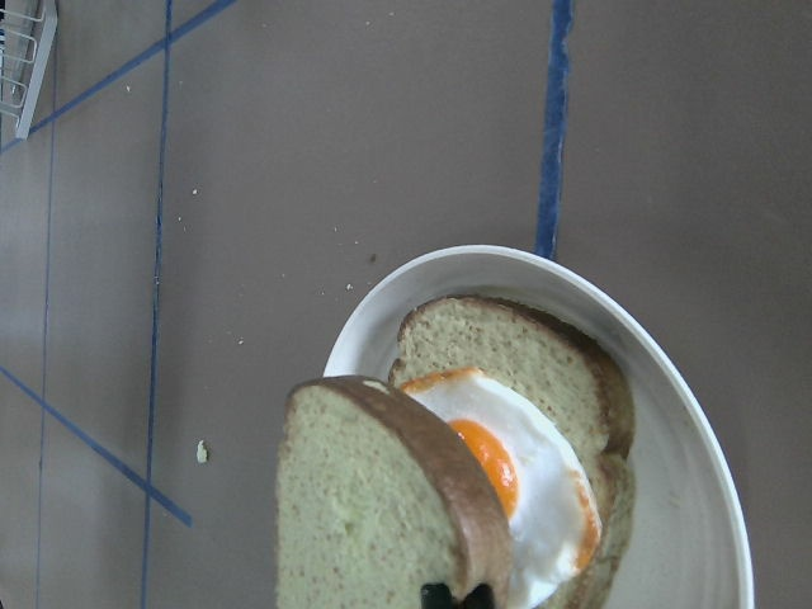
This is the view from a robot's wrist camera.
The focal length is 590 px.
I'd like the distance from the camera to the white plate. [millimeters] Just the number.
186
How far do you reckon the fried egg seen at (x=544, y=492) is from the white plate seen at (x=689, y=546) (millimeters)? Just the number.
49
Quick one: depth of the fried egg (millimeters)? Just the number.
185
